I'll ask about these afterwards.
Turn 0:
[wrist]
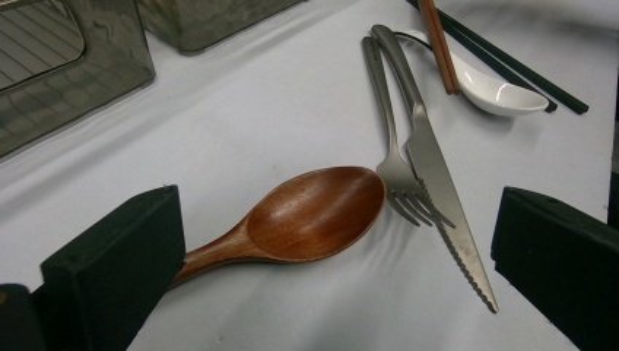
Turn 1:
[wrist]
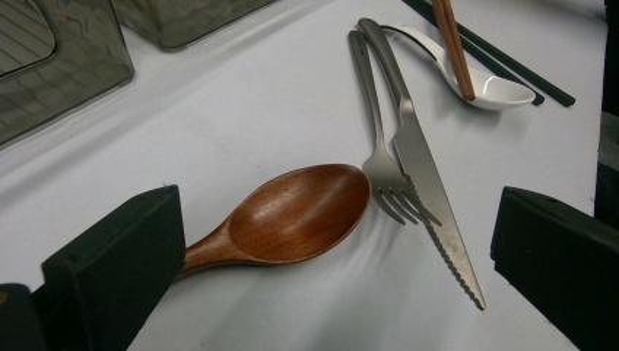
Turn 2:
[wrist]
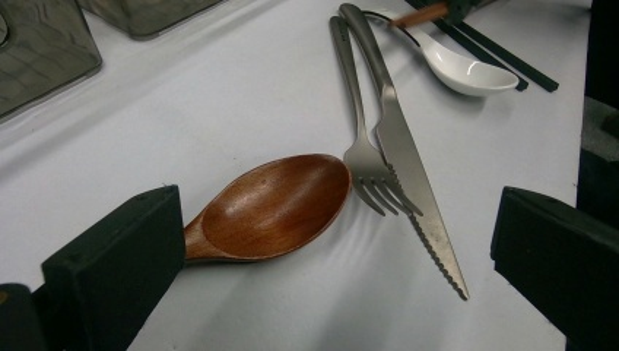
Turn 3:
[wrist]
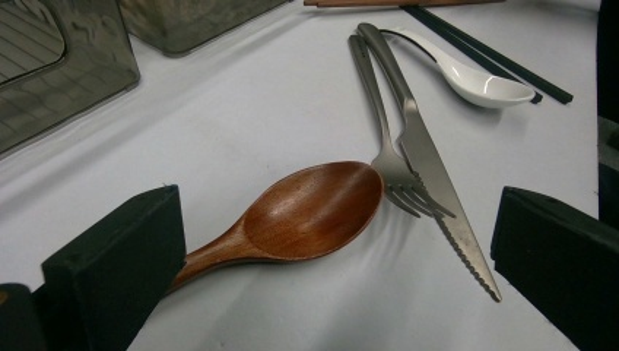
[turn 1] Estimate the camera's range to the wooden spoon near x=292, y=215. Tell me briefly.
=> Depth: 0.142 m.
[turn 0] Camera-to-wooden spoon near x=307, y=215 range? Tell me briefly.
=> 0.146 m or so.
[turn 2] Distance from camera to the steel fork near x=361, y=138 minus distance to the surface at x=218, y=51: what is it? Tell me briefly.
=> That's about -0.029 m.
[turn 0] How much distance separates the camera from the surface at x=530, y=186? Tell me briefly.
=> 0.187 m, roughly.
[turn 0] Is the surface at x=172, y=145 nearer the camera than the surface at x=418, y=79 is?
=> yes
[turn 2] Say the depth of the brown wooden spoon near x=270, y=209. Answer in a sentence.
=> The camera is 0.137 m from the brown wooden spoon near x=270, y=209.
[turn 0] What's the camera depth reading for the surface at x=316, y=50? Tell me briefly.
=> About 0.243 m.
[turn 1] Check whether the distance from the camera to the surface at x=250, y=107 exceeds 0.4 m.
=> no
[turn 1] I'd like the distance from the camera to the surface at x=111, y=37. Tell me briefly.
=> Close to 0.169 m.
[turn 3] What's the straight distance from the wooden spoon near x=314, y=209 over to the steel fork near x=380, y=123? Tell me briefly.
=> ~0.082 m
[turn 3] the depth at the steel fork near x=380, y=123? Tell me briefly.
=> 0.196 m.
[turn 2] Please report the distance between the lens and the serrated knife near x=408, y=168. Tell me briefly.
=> It's about 0.167 m away.
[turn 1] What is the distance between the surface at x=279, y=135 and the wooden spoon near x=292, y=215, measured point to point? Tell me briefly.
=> About 0.058 m.
